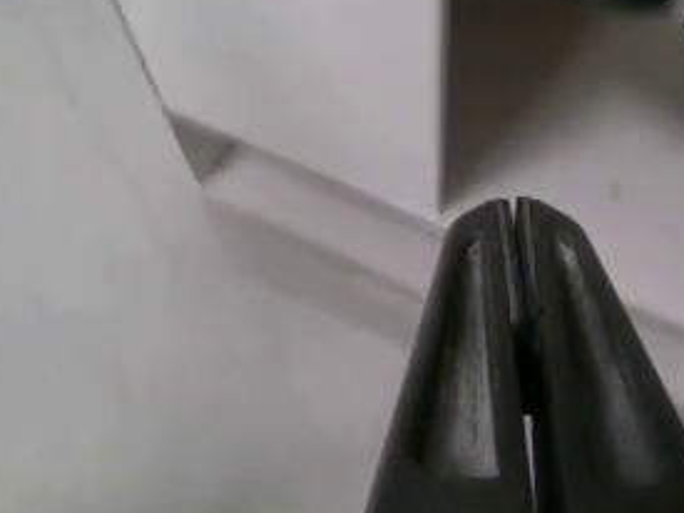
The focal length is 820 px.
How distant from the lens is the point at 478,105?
73.6cm

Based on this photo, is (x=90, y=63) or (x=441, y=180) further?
(x=90, y=63)

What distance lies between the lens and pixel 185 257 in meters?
0.898

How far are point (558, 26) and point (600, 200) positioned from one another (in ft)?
0.624

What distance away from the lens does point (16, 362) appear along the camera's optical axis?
878mm

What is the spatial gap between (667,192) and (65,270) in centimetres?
62.0

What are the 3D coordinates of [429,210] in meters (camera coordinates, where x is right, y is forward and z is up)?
(0.076, 0.686, 0.039)

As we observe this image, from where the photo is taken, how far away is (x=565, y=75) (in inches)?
29.26

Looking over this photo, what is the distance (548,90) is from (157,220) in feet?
1.453

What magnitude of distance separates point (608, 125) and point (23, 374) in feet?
2.051

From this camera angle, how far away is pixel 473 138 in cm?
72.3

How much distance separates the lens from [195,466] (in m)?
0.806

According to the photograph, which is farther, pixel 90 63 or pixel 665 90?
pixel 90 63

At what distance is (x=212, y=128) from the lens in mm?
760

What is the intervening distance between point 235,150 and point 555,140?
346mm

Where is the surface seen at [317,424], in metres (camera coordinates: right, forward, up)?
(-0.021, 0.804, -0.163)

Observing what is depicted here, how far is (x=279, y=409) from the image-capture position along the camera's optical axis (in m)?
0.815

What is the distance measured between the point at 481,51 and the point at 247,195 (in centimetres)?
28.8

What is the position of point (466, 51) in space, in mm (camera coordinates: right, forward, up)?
(117, 747, 190)

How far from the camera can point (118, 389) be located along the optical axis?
84.9cm
